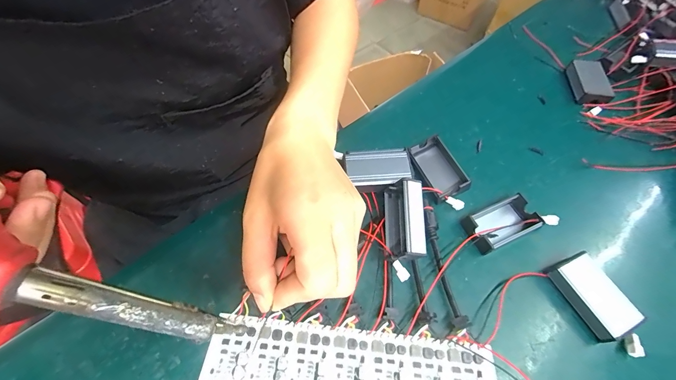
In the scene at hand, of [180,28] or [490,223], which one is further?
[490,223]

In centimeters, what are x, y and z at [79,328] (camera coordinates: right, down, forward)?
(-16.1, 8.6, 19.2)

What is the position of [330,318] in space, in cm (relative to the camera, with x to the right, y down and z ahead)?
(-0.5, 8.4, 20.1)

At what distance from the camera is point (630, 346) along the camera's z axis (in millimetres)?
201

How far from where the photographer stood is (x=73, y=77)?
18.9 centimetres

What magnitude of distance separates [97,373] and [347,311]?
153 mm

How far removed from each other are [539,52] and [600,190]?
0.188 meters

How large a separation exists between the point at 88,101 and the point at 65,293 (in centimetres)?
13.1

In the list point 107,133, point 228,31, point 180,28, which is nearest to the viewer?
point 180,28

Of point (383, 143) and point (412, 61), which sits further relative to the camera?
point (412, 61)

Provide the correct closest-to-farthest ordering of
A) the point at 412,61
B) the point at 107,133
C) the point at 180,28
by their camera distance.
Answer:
the point at 180,28, the point at 107,133, the point at 412,61

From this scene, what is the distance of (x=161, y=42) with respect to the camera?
7.21 inches

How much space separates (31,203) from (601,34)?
0.563 m

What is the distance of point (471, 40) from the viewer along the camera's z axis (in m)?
1.621

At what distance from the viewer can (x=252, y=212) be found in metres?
0.187

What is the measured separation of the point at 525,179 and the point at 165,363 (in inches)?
11.97

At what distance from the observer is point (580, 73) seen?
330 millimetres

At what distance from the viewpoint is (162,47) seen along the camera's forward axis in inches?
7.45

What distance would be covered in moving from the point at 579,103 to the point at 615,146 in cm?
5.7

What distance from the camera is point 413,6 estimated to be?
66.74 inches

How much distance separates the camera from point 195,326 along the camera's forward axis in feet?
0.525

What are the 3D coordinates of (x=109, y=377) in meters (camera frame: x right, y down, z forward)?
(-0.135, 0.111, 0.182)

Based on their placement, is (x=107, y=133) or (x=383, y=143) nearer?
(x=107, y=133)
